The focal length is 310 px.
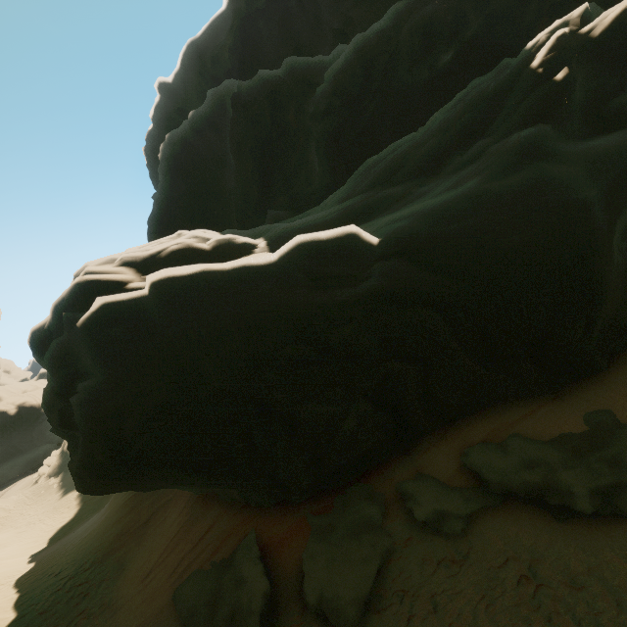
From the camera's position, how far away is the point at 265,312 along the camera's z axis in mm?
7703

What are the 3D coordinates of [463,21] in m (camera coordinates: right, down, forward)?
(7.58, -14.74, 15.80)

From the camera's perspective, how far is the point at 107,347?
7.70 metres

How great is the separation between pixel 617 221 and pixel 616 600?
7.64 meters

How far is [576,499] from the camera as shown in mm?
6402

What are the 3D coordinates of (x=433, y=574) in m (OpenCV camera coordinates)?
(2.64, 5.75, 6.91)

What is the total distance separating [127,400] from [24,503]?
3535 centimetres

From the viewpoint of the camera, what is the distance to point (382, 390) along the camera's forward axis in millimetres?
9930

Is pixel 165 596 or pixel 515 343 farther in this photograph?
pixel 165 596

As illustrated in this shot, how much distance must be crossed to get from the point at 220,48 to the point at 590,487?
168 feet

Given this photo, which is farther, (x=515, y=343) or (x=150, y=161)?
(x=150, y=161)

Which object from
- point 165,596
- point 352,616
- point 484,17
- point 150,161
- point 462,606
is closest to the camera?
point 462,606

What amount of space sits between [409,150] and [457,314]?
8.00 meters

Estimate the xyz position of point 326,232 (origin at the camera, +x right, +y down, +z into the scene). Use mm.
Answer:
(263, -1608, 6238)

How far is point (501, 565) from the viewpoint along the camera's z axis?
21.2 feet

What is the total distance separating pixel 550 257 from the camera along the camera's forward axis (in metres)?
7.05

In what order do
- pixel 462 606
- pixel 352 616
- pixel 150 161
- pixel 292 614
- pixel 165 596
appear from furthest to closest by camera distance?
pixel 150 161 → pixel 165 596 → pixel 292 614 → pixel 352 616 → pixel 462 606

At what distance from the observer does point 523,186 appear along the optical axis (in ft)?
22.6

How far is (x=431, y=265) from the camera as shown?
7430mm

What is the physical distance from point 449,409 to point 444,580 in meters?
4.14

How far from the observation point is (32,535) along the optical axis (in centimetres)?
2208

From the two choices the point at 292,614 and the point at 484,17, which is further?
the point at 484,17

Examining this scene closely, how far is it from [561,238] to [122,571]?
17.9m
